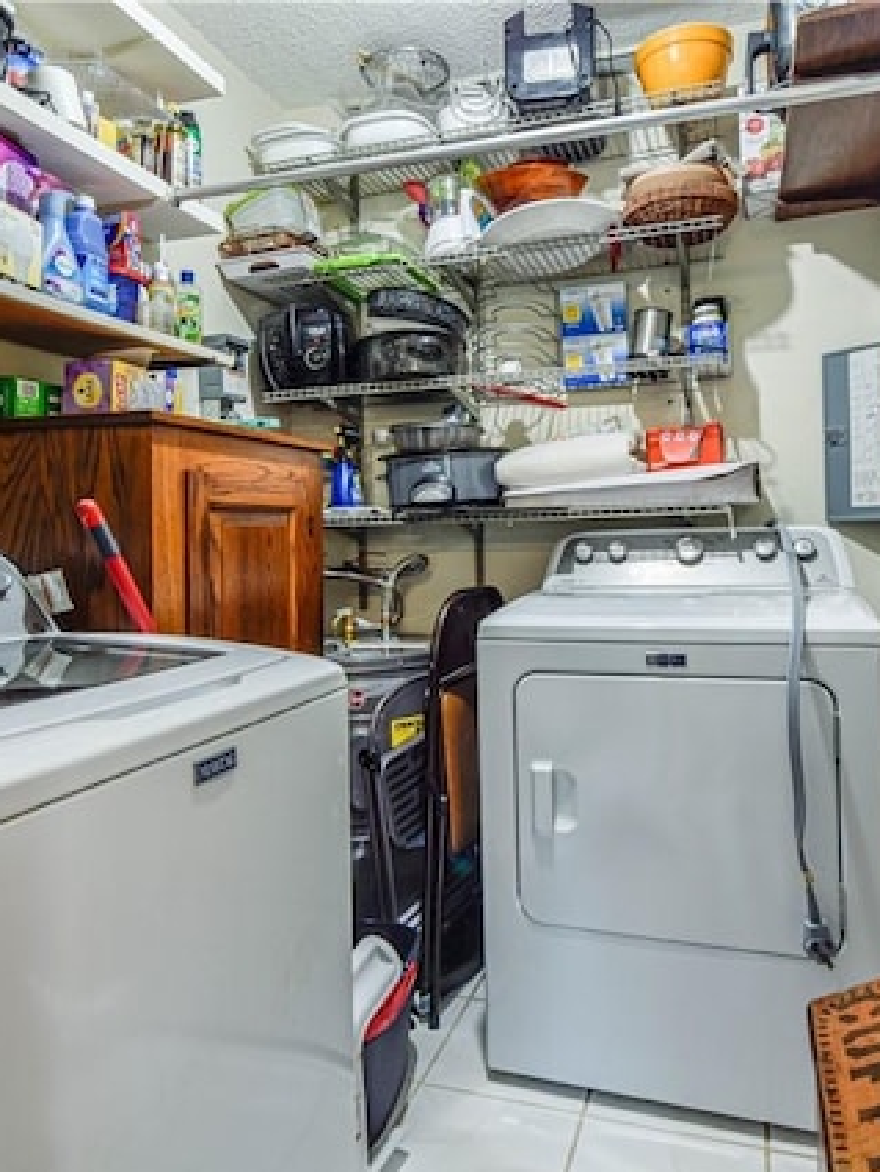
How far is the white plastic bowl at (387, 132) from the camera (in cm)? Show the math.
Edges: (338, 134), (435, 126)
Physical span parallel to the image plane ≈ 27.5 cm
Span in the image = √((435 - 338)² + (134 - 126)²) = 97 px
Focal length ≈ 820 px
Depth = focal length × physical span / span in the image = 820 × 27.5 / 97 = 232.5 cm
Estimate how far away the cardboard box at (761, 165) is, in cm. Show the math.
Edges: (761, 112), (761, 218)
Physical span parallel to the image plane ≈ 30.1 cm
Span in the image = 218 - 112 = 106 px
Depth = focal length × physical span / span in the image = 820 × 30.1 / 106 = 232.8 cm
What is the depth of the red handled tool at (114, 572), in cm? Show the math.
Edges: (82, 498), (149, 633)
Physical span parallel to the image plane ≈ 26.9 cm
Span in the image = √((149 - 82)² + (633 - 498)²) = 151 px
Depth = focal length × physical span / span in the image = 820 × 26.9 / 151 = 146.1 cm
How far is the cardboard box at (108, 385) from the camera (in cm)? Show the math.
Edges: (63, 374), (145, 374)
Physical span parallel to the image plane ≈ 16.4 cm
Span in the image = 145 - 63 = 82 px
Depth = focal length × physical span / span in the image = 820 × 16.4 / 82 = 164.0 cm
